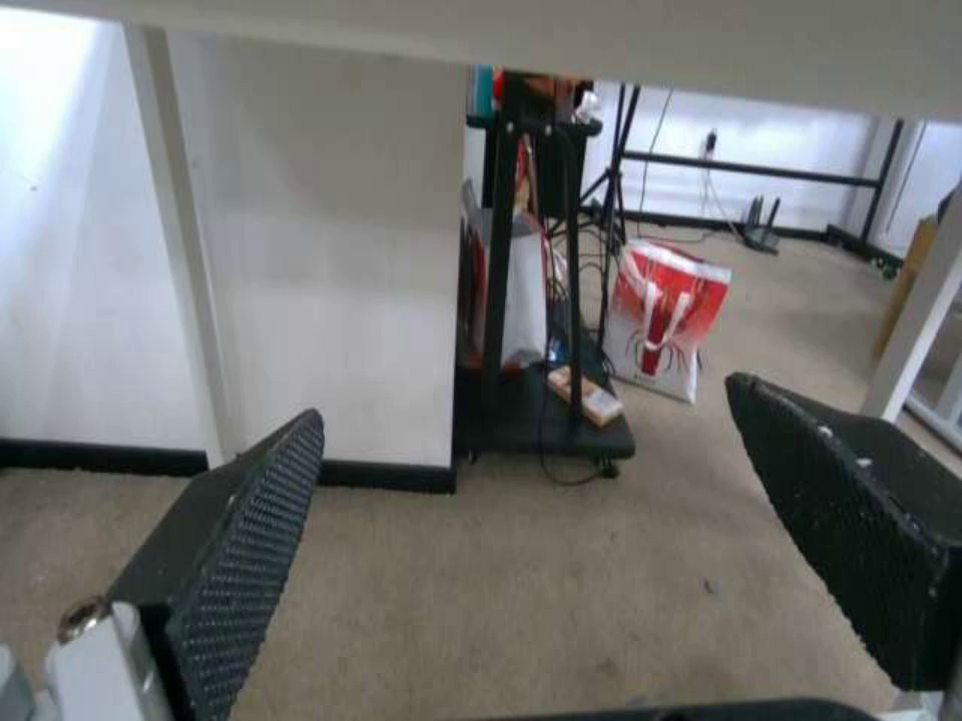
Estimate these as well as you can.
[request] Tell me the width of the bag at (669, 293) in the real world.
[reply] approximately 0.26m
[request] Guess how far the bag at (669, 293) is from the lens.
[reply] approximately 1.31m
